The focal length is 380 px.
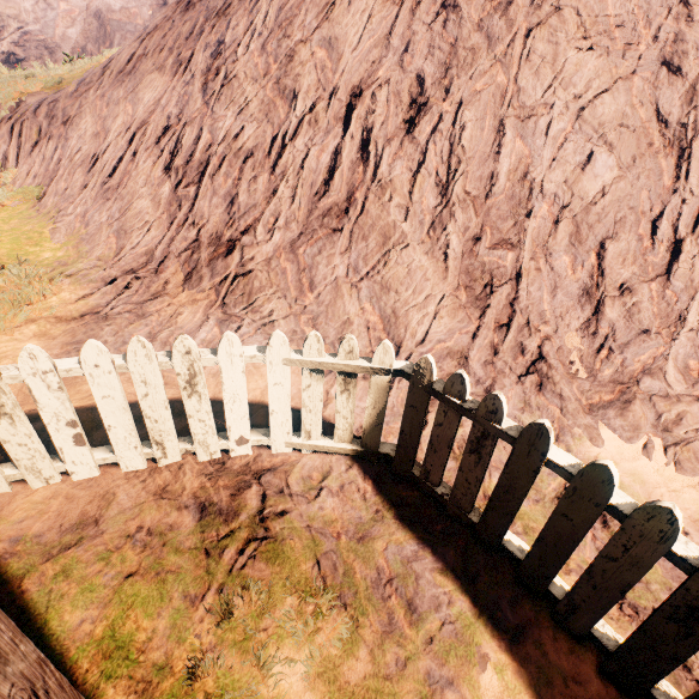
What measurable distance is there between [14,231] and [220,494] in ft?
22.3

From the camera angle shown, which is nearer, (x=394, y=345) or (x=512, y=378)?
(x=512, y=378)

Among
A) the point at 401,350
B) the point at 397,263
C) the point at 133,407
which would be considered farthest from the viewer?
the point at 397,263

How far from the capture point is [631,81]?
3.51 m

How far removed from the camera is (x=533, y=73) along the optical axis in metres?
3.76

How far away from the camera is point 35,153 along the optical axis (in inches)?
314

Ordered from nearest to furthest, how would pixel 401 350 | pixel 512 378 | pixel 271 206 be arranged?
pixel 512 378 < pixel 401 350 < pixel 271 206

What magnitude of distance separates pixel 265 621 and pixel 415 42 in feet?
18.0

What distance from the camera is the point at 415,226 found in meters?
3.93

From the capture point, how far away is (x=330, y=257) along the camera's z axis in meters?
4.15

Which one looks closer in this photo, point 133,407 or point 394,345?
point 133,407

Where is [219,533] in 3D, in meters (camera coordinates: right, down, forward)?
(-0.77, 1.09, 2.26)

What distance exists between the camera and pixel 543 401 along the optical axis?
320cm

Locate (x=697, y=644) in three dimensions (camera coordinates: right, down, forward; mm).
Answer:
(1313, 1115, 1470)

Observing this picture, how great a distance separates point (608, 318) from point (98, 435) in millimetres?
4244

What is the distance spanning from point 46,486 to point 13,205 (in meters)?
7.74

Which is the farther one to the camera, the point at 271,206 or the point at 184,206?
the point at 184,206

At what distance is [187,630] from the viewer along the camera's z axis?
1842 millimetres

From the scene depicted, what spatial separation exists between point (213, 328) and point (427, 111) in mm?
3235

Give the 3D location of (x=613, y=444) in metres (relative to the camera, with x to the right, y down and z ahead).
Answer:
(2.00, 0.72, 2.94)

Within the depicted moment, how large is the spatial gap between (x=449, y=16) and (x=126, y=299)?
190 inches

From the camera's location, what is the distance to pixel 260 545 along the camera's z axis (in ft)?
7.20

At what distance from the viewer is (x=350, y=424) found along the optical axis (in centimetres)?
266
